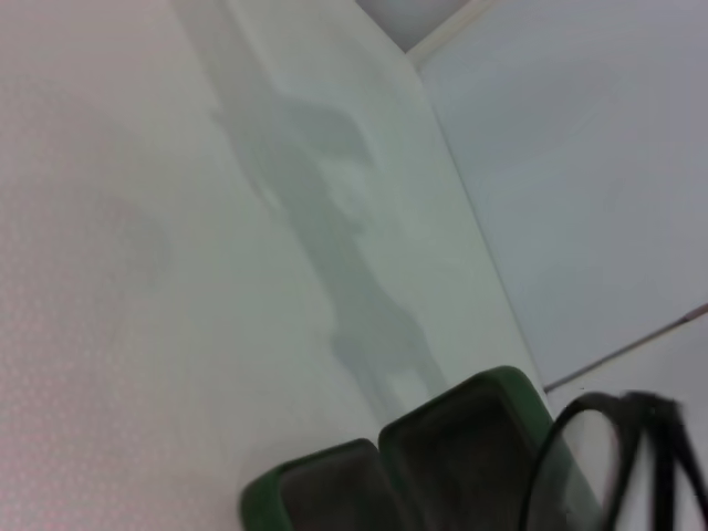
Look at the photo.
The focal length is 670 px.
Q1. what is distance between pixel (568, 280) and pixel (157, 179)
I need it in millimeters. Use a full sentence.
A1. Measured in 3D, the distance from pixel (568, 280) to pixel (157, 179) is 351 mm.

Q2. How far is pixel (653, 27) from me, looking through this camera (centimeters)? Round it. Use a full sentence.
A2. From the viewpoint of this photo, pixel (653, 27) is 52 cm away.

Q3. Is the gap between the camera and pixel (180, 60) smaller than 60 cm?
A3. Yes.

